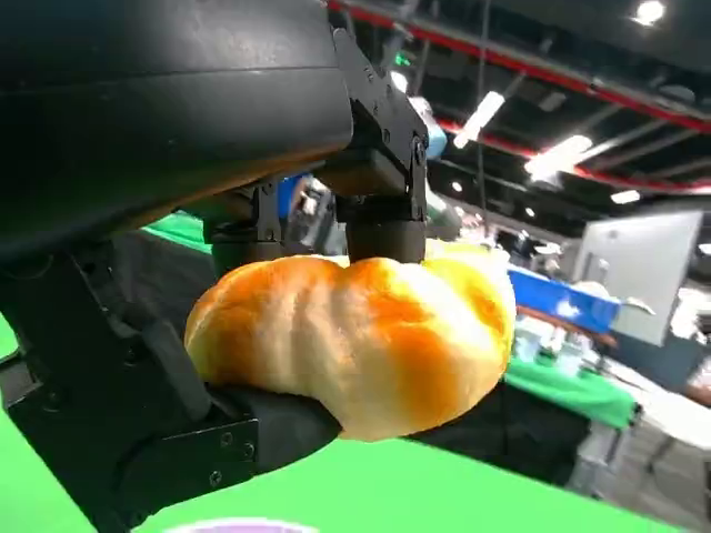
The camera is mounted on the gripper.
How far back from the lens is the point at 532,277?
About 0.879 m from the camera.

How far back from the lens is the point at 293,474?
About 0.351 m from the camera.

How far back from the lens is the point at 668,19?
About 2.340 m from the camera.

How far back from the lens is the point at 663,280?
About 1.046 m from the camera.

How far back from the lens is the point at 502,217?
About 5.372 m from the camera.

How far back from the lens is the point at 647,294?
About 1.080 m from the camera.

